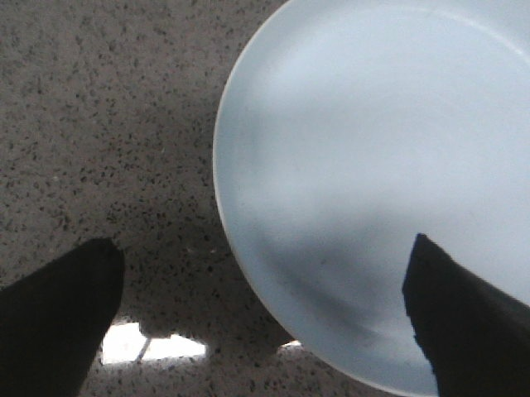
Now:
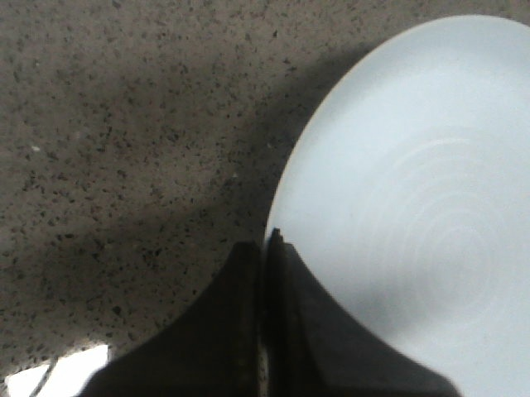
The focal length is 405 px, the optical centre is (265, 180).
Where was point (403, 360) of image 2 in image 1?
on the gripper
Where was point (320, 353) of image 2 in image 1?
on the gripper
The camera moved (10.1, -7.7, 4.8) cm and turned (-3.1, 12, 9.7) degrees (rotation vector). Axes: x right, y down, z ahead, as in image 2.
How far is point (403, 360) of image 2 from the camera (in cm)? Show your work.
In image 1: it moves with the camera, so can't triangulate
Depth ~ 6.6 cm
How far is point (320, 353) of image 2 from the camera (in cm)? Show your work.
In image 1: it moves with the camera, so can't triangulate
Depth ~ 6.7 cm
